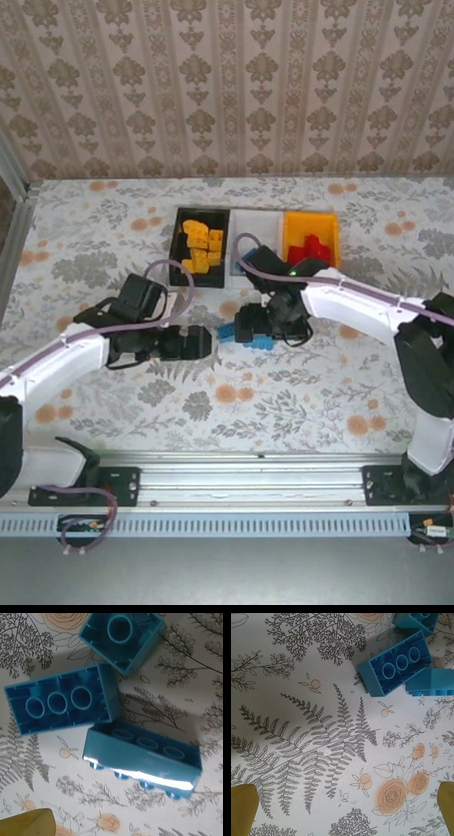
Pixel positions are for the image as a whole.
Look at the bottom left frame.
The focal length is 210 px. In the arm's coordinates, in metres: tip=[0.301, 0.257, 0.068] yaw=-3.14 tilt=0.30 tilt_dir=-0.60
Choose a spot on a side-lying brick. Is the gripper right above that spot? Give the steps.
Side-lying brick: at (142, 761)
Where the gripper would land: (150, 791)
Gap right in the image ≈ -0.004 m
Gap up in the image ≈ 0.017 m
Image right, in the arm's axes = (cos(yaw), sin(yaw)) = (cos(-3.14), sin(-3.14)) = (-1.000, -0.002)
Image up, in the arm's axes = (-sin(yaw), cos(yaw)) = (0.002, -1.000)
Move = gap right × image right + gap up × image up = -0.004 × (-1.000, -0.002) + 0.017 × (0.002, -1.000) = (0.004, -0.017) m
Target = tip + move = (0.301, 0.257) + (0.004, -0.017) = (0.305, 0.240) m
Distance to move = √(0.004² + (-0.017)²) = 0.017 m
Lined up (within 0.02 m)? 0.017 < 0.02, so yes
